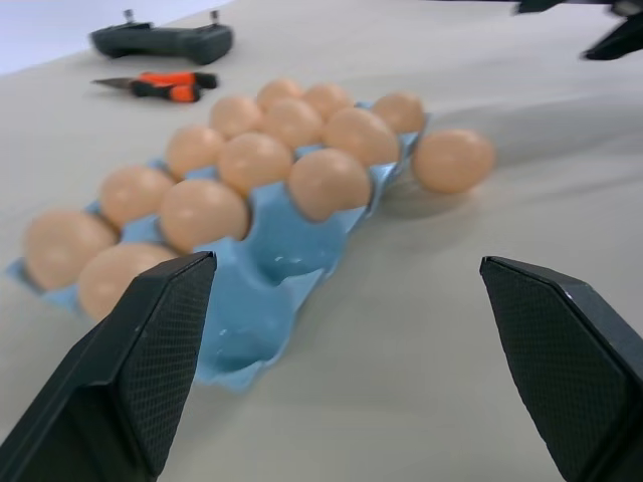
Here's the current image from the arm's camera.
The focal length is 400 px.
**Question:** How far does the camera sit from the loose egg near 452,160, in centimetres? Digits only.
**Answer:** 23.5

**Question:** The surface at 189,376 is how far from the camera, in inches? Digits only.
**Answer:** 3.3

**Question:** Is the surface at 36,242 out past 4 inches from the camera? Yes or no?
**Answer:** Yes

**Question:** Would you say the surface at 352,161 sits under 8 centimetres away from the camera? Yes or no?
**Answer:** No

